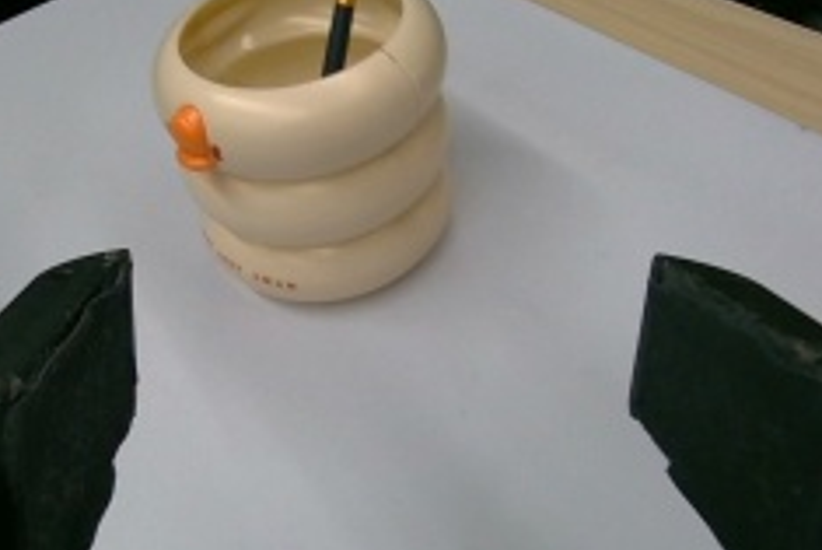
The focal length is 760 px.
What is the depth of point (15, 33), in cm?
49.3
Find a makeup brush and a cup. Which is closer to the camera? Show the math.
Makeup brush: pixel (334, 50), depth ≈ 29.4 cm
Cup: pixel (313, 148), depth ≈ 24.0 cm
Depths: 24.0 < 29.4
Closer: cup
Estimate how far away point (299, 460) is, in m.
0.26
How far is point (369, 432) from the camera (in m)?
0.26
